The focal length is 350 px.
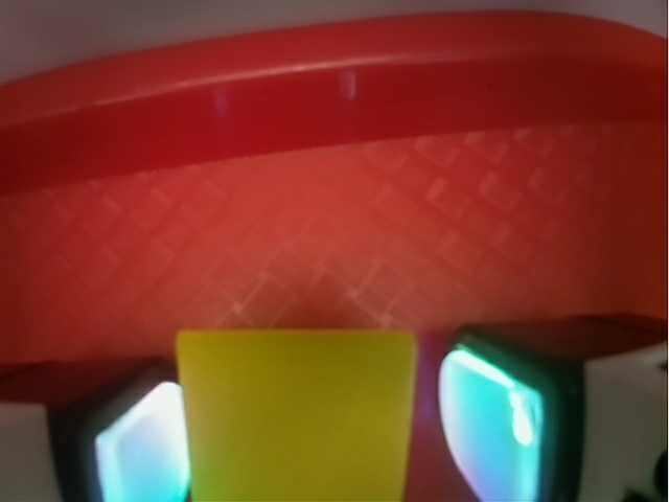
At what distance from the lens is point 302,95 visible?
68mm

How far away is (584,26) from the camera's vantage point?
0.215 feet

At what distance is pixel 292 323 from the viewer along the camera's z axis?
74 millimetres

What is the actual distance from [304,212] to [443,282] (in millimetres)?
34

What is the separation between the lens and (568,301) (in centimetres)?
7.5

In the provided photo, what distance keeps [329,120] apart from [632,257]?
0.079 meters

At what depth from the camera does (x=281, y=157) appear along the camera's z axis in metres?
0.079

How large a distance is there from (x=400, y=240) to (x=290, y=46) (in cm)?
4.5

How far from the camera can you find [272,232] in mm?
76

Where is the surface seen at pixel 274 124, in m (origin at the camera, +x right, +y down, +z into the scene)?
(-0.009, -0.028, 0.073)

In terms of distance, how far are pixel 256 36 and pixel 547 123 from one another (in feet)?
0.231

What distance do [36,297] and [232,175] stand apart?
0.053m

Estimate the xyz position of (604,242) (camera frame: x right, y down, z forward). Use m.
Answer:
(0.068, -0.003, 0.077)

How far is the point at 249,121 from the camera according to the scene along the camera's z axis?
0.071 m

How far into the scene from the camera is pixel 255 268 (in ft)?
0.247

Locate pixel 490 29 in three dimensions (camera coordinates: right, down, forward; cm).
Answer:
(3.4, -4.5, 6.5)

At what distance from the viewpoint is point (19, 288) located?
0.242 ft

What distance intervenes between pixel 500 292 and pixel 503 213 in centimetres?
1.8
